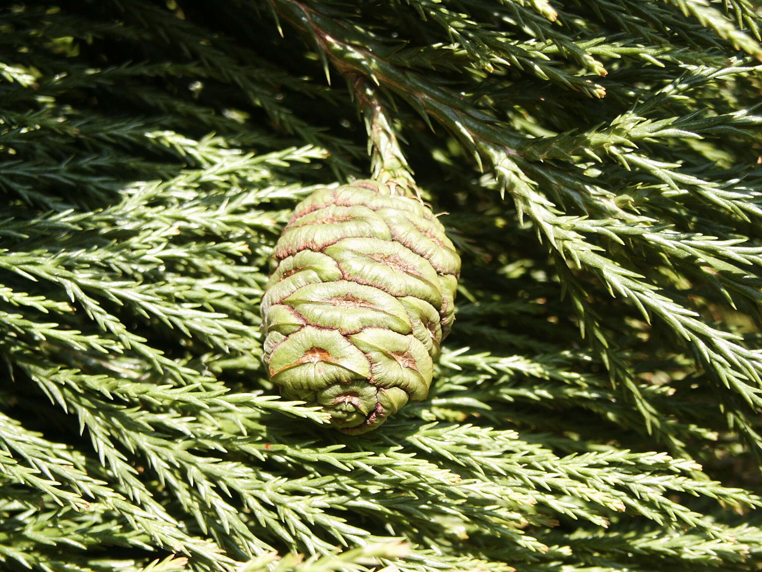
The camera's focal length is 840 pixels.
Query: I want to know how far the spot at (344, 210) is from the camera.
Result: 7 inches
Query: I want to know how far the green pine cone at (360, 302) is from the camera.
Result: 7 inches
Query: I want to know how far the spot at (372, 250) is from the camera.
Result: 7 inches
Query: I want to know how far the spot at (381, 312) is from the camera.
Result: 7 inches
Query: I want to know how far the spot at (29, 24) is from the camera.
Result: 9 inches
